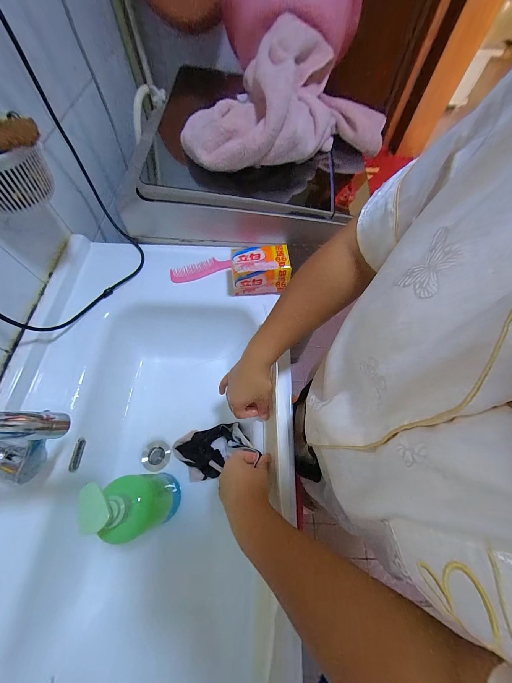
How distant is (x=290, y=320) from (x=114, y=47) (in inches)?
37.67

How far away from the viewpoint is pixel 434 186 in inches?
7.90

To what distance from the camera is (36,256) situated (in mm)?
472

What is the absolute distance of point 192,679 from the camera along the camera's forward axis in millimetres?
324

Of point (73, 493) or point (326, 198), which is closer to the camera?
point (73, 493)

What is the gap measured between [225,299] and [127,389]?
29.0cm

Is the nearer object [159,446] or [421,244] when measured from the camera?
[421,244]

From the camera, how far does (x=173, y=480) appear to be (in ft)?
1.592

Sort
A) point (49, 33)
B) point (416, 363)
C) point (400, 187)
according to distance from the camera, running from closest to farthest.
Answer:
point (416, 363)
point (400, 187)
point (49, 33)

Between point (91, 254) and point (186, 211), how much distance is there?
24.4 centimetres

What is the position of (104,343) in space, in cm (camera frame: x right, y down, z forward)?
(-31.8, 0.1, 51.2)

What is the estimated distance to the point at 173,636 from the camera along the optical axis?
35.9 centimetres

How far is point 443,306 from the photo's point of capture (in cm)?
17.3

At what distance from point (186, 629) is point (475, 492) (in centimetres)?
45.8

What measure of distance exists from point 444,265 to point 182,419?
555 millimetres

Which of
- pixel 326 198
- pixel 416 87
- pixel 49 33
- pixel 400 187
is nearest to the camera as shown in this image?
pixel 400 187

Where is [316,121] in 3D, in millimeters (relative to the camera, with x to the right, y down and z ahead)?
(128, -469, 517)

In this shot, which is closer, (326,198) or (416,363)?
(416,363)

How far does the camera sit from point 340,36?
0.643 m

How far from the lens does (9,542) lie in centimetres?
36.6

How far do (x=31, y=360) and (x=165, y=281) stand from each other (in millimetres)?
285

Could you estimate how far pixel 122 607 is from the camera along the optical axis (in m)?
0.381

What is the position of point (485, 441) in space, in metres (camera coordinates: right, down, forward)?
(0.124, 0.054, 0.137)
